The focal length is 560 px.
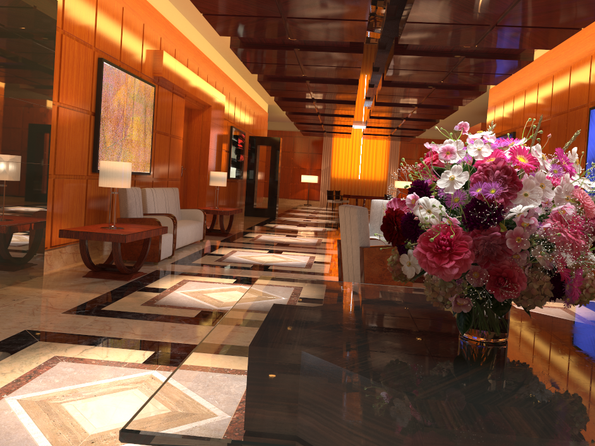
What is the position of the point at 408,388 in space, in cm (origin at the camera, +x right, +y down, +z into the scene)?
(24, 36, 123)

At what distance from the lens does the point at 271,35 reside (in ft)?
26.2

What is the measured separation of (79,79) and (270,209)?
1096cm

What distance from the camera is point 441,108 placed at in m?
14.4

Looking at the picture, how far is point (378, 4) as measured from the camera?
9.02m

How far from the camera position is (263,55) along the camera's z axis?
9.40m

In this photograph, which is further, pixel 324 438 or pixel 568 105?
pixel 568 105

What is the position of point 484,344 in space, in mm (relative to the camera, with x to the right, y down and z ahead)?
(537, 348, 1629)

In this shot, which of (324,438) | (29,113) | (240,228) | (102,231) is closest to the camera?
(324,438)

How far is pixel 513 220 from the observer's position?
1.53 meters

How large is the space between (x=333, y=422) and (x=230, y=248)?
8383 mm

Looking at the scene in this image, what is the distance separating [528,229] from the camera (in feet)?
4.72

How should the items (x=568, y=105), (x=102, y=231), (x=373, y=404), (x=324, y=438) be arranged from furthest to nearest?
(x=568, y=105)
(x=102, y=231)
(x=373, y=404)
(x=324, y=438)

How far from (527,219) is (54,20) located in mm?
5775

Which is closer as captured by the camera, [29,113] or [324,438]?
[324,438]

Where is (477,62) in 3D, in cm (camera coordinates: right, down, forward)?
(292, -260, 893)

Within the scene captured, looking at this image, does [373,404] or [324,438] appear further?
[373,404]

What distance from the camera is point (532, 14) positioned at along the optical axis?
6355 mm

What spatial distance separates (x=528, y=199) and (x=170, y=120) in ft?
30.3

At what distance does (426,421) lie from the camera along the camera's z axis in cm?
107

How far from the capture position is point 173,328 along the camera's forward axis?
430 centimetres

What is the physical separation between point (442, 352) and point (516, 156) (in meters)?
0.56

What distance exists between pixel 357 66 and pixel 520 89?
4592 millimetres
